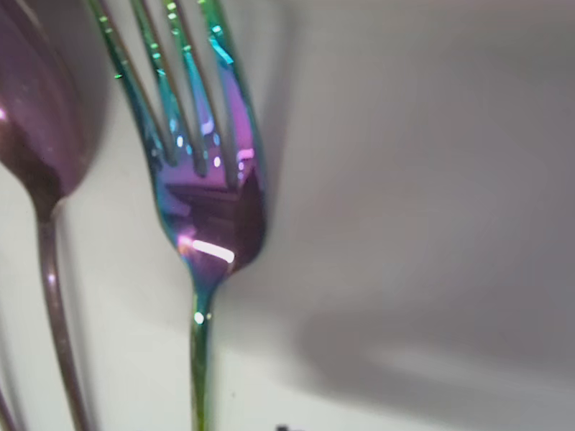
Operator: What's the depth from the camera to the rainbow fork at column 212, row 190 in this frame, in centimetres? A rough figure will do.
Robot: About 8 cm.
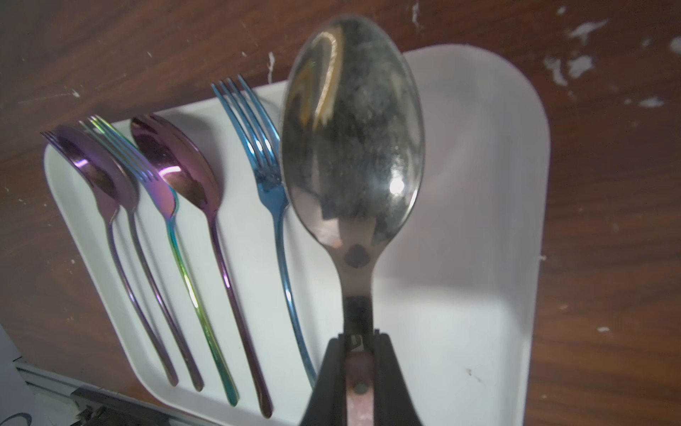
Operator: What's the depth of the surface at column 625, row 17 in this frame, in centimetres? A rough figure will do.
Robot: About 7 cm.
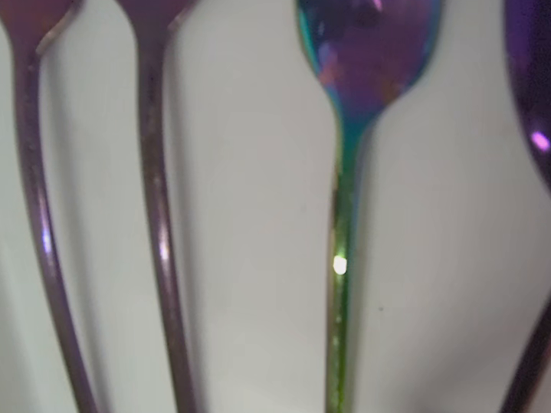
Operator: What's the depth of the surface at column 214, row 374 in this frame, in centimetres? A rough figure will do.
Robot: About 13 cm.
